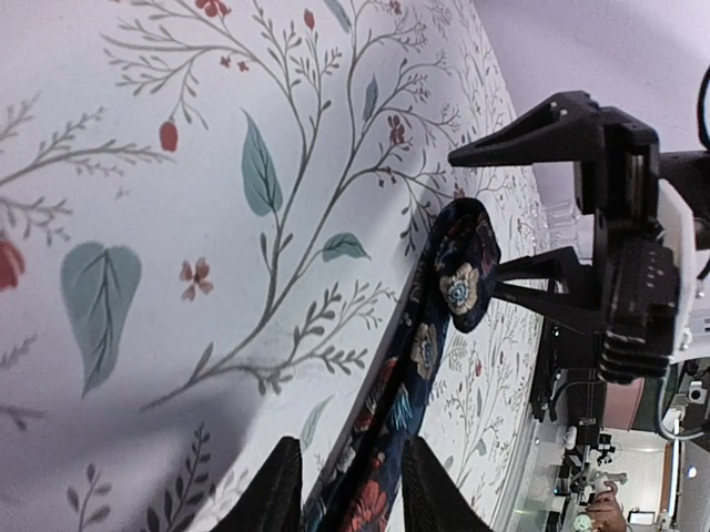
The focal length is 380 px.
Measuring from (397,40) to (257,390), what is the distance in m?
0.190

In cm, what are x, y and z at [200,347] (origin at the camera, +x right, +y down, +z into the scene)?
(-3.9, 2.3, 9.1)

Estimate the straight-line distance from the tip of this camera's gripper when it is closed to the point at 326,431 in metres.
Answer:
0.033

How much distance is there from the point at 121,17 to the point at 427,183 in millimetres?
162

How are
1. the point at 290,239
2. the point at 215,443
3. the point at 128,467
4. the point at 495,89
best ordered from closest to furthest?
the point at 128,467
the point at 215,443
the point at 290,239
the point at 495,89

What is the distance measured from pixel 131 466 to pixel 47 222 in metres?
0.059

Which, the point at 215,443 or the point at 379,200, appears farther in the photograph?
the point at 379,200

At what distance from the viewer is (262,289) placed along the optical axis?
0.356 ft

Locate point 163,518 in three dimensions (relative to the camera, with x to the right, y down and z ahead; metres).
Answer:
(-0.049, 0.067, 0.074)

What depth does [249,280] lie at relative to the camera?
0.344 ft

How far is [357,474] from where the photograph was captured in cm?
12.2

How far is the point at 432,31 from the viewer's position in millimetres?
230

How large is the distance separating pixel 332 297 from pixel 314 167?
46 mm

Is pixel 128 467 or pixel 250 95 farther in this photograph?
pixel 250 95

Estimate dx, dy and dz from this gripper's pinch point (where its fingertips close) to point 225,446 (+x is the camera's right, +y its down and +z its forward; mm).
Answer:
(-35, 0, -1)

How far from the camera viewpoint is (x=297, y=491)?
0.084 metres

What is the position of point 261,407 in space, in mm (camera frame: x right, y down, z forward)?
(-27, 43, 104)

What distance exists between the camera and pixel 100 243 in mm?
72

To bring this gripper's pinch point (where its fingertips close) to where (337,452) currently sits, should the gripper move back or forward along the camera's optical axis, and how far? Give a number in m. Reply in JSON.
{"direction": "forward", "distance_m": 0.034}

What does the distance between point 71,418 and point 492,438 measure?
291mm

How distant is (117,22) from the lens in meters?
0.072

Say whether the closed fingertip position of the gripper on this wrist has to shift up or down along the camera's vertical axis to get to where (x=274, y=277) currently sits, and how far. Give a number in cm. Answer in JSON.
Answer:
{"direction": "up", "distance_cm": 4.7}

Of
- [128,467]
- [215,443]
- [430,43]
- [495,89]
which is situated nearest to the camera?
[128,467]

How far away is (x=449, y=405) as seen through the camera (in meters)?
0.204

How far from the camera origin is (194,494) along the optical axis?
8.2 cm

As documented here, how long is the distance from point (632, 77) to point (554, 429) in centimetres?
54.7

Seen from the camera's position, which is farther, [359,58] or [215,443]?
[359,58]
